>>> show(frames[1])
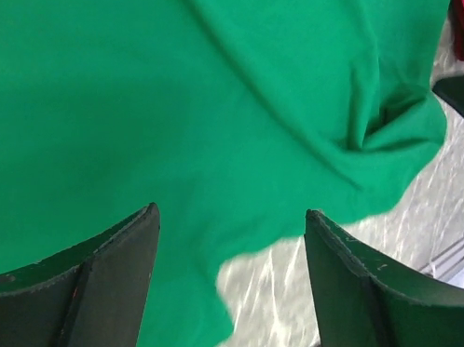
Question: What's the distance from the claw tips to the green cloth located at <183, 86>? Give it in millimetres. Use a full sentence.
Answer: The Euclidean distance from the gripper fingertips to the green cloth located at <183, 86> is 129 millimeters.

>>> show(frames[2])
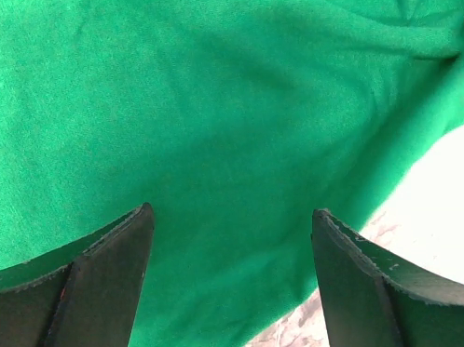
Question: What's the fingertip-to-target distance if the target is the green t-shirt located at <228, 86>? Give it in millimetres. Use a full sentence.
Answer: The green t-shirt located at <228, 86> lies roughly 54 millimeters from the fingertips.

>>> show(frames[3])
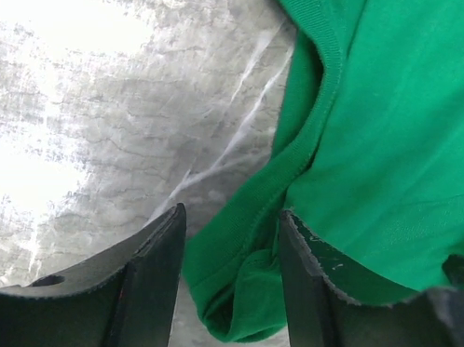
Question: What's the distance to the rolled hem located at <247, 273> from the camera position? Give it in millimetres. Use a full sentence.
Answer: The rolled hem located at <247, 273> is at a depth of 173 millimeters.

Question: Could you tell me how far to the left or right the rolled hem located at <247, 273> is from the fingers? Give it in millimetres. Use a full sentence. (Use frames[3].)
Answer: Measured left/right from the fingertips, the rolled hem located at <247, 273> sits 7 millimeters right.

